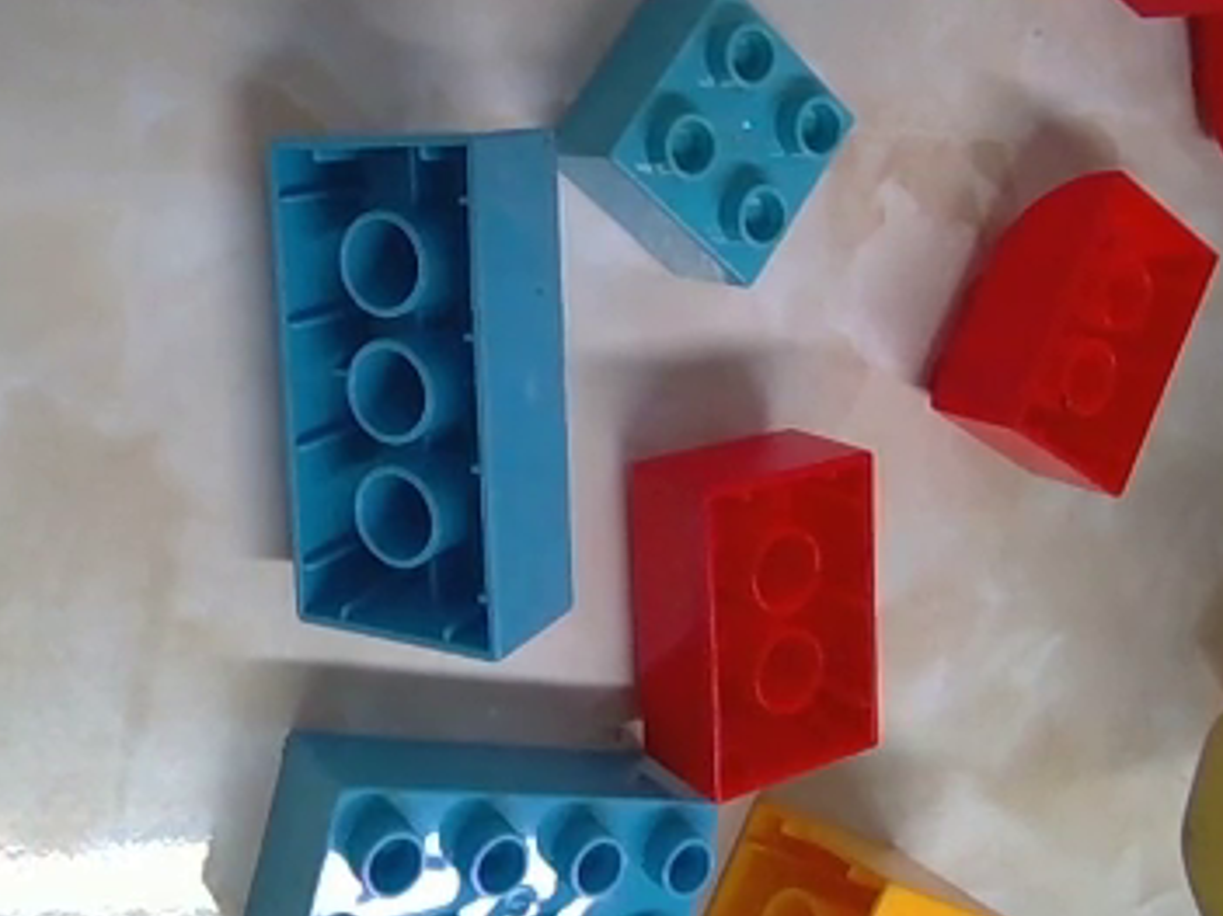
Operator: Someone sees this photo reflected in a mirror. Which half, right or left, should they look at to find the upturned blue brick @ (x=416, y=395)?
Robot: Right.
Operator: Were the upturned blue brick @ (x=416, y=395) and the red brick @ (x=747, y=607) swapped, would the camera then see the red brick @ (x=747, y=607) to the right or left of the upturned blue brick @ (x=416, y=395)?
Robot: Left.
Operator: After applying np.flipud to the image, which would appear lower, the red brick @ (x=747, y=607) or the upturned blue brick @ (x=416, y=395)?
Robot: The upturned blue brick.
